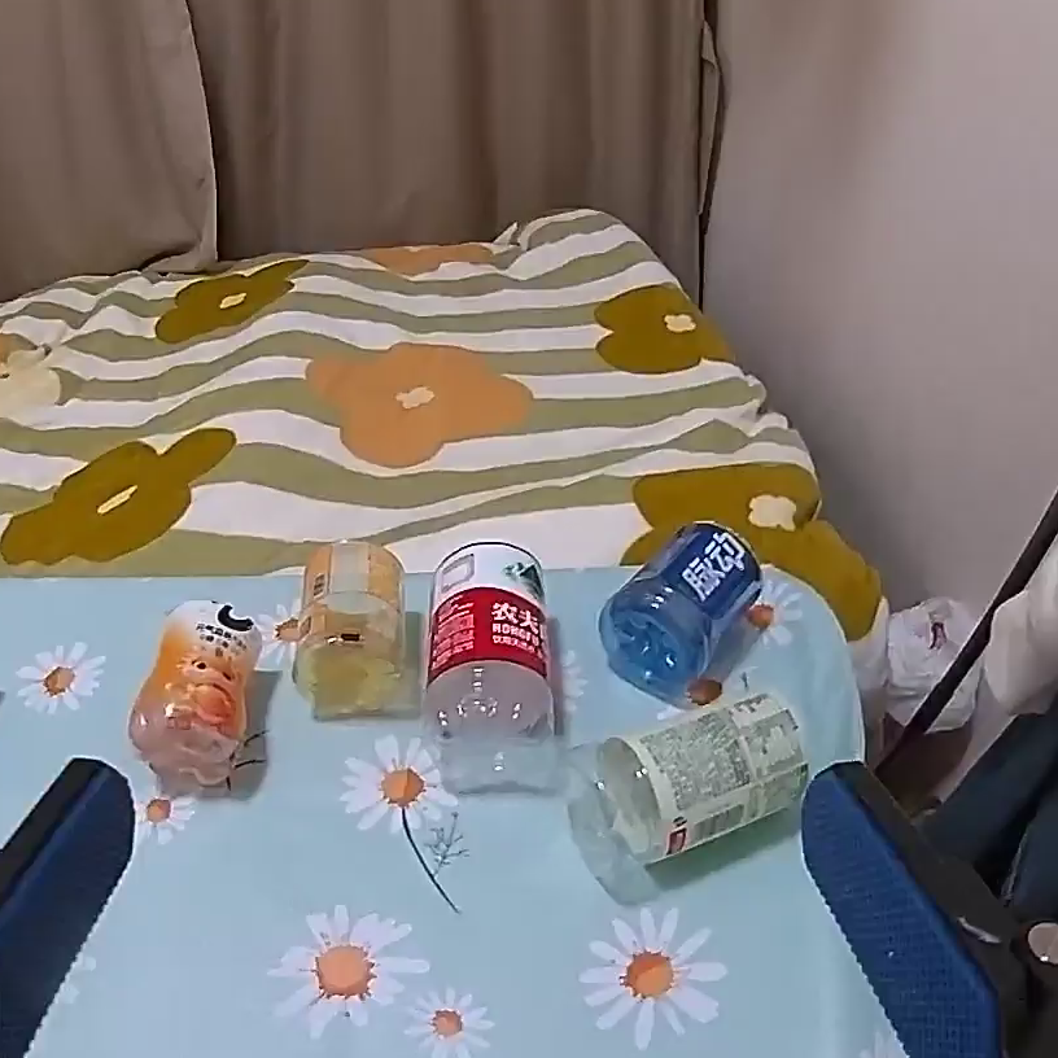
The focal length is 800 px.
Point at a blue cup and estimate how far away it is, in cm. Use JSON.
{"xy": [683, 604], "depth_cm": 40.5}
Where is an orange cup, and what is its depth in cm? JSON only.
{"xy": [200, 700], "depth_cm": 37.1}
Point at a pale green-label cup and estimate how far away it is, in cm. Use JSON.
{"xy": [698, 782], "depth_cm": 32.5}
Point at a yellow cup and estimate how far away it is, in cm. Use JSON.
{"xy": [349, 632], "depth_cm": 40.1}
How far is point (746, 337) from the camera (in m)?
1.356
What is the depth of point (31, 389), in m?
1.105
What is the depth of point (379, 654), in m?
0.402
